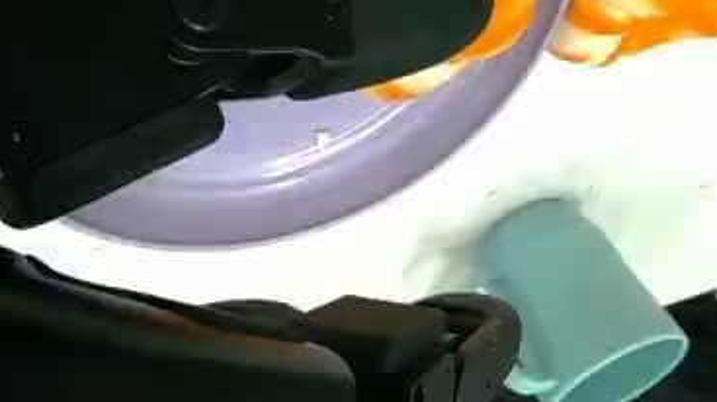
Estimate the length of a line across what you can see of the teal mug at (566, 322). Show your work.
True span ≈ 11.9 cm
Edge pixels: (490, 227), (630, 401)
Span in the image = √((630 - 490)² + (401 - 227)²) = 223 px
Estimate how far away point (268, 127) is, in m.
0.288
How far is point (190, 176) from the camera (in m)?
0.289
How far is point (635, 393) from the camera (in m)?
0.405
